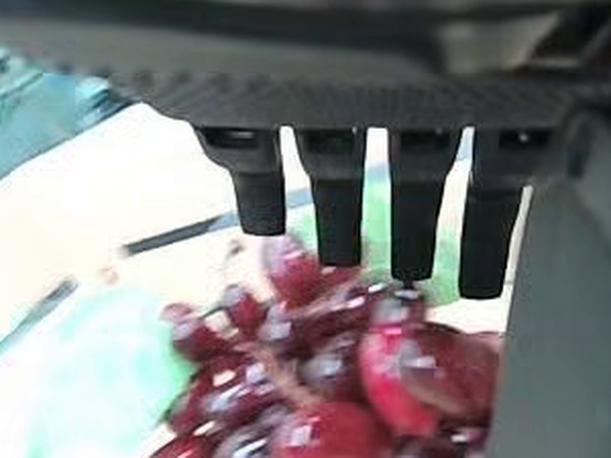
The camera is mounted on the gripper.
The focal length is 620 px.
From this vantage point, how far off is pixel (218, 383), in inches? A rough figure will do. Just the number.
8
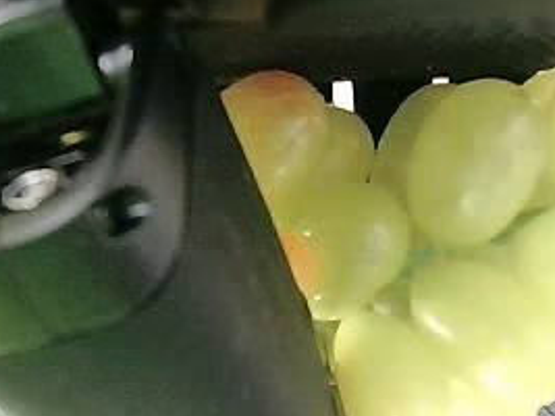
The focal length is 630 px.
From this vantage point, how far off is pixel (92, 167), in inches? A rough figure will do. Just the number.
2
